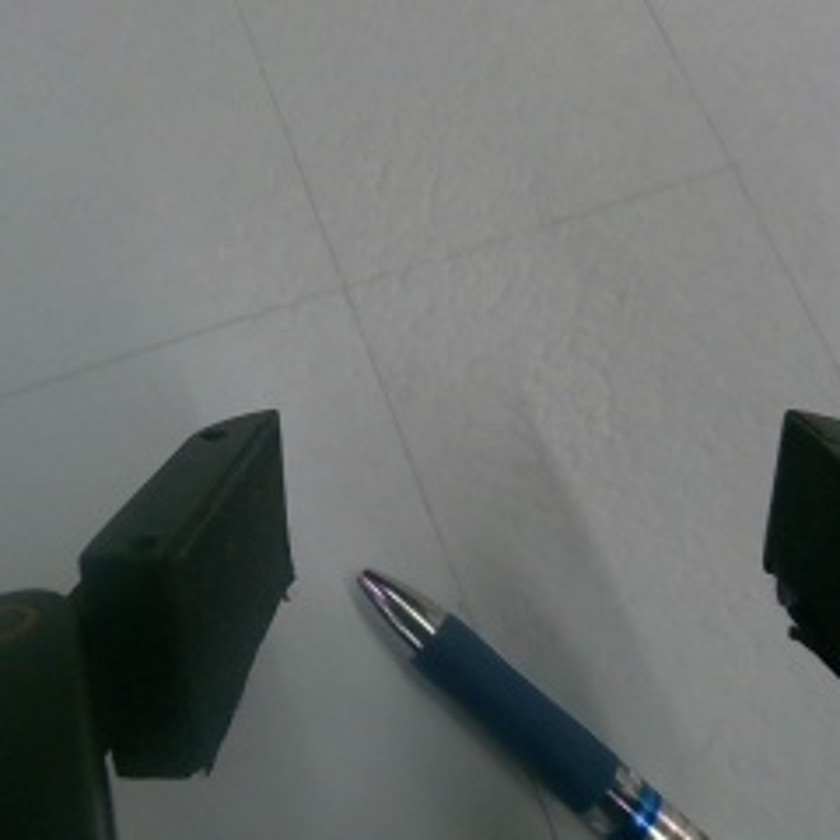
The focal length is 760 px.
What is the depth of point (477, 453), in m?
0.150
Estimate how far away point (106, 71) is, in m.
0.161
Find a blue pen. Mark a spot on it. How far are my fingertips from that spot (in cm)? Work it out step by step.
Where the fingertips would meet: at (520, 463), depth ≈ 11.2 cm
Blue pen: at (509, 712), depth ≈ 13.0 cm
Ahead = object depth - fingertip depth = 13.0 - 11.2 = 1.8 cm
Right of the fingertips ≈ 0.0 cm
Down from the fingertips ≈ 4.4 cm
Straight-line distance = √(ahead² + right² + down²) = √(1.8² + 0.0² + 4.4²) = 4.8 cm
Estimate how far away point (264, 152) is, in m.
0.160
